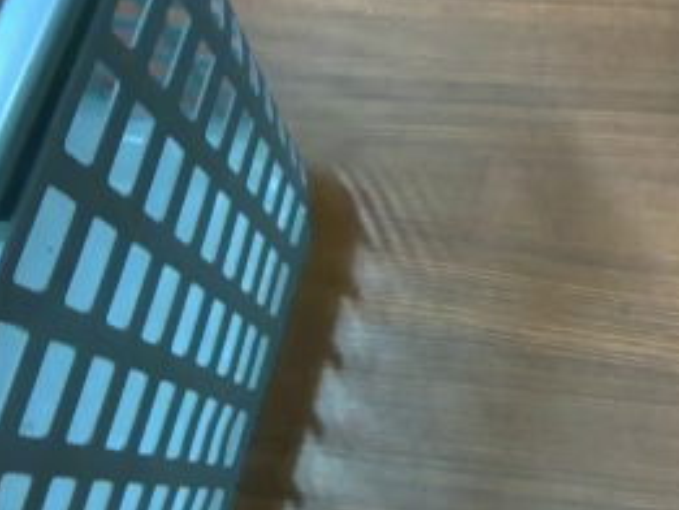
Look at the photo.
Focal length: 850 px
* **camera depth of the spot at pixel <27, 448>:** 245 mm
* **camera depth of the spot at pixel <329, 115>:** 503 mm
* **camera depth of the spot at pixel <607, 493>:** 392 mm
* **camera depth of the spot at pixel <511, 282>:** 440 mm
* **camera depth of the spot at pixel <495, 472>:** 411 mm
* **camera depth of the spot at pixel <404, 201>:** 472 mm
